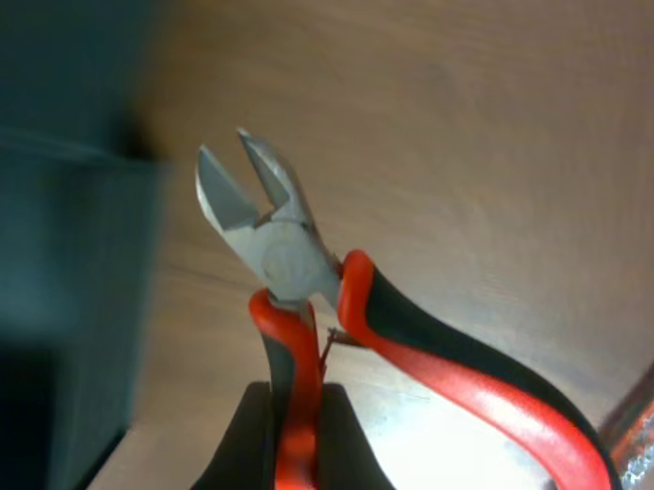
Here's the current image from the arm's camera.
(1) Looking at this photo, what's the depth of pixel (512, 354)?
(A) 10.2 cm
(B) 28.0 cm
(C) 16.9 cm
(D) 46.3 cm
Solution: (B) 28.0 cm
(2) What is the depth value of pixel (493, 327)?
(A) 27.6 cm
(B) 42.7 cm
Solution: (A) 27.6 cm
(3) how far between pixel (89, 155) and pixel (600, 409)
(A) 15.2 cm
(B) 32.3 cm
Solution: (B) 32.3 cm
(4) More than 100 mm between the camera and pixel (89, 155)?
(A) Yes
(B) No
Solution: (A) Yes
